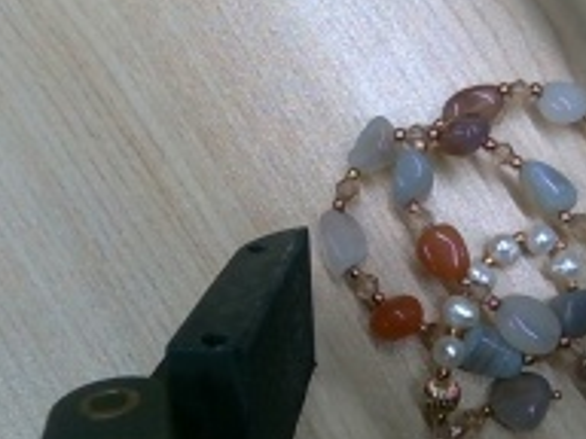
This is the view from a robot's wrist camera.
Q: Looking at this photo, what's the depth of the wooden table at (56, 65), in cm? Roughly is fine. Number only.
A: 13
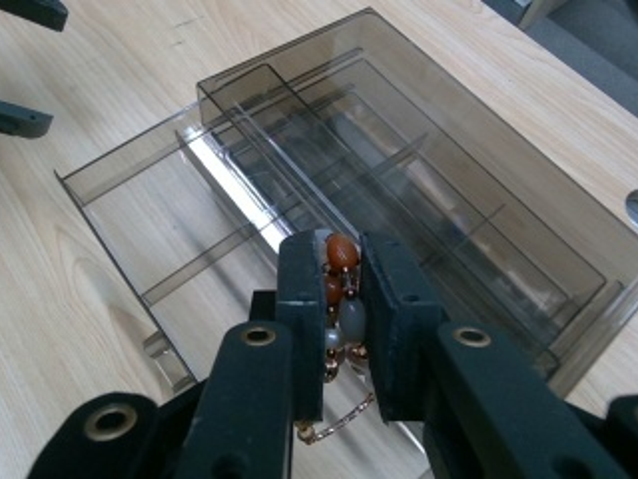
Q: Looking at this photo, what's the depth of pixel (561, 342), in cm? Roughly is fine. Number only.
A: 23
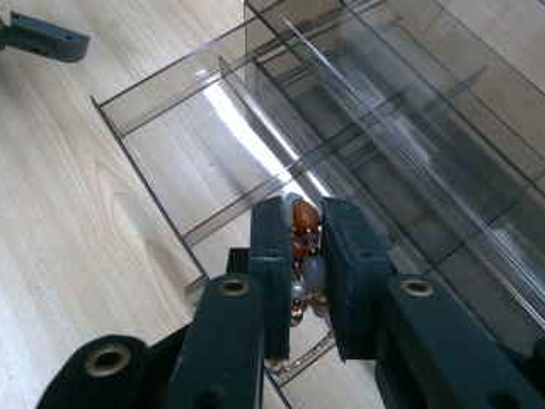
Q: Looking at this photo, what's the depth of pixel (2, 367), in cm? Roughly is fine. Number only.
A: 21
